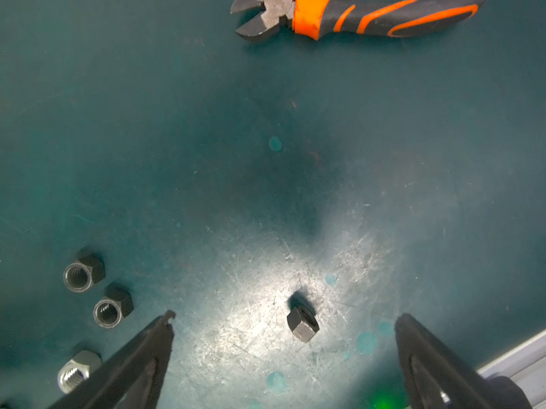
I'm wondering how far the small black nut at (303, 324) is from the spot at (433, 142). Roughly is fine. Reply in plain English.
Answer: The straight-line distance between the spot at (433, 142) and the small black nut at (303, 324) is 15 centimeters.
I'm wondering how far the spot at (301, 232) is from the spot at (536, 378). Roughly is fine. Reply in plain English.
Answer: The straight-line distance between the spot at (536, 378) and the spot at (301, 232) is 21 centimeters.
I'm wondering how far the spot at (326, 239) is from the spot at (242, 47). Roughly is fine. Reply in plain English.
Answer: The straight-line distance between the spot at (242, 47) and the spot at (326, 239) is 14 centimeters.
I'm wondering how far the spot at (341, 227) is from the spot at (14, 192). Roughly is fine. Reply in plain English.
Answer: The straight-line distance between the spot at (14, 192) and the spot at (341, 227) is 25 centimeters.
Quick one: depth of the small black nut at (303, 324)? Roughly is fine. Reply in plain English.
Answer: The distance from the camera to the small black nut at (303, 324) is 16 centimeters.
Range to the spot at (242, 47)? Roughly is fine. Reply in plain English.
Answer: The spot at (242, 47) sits 16 centimeters from the camera.
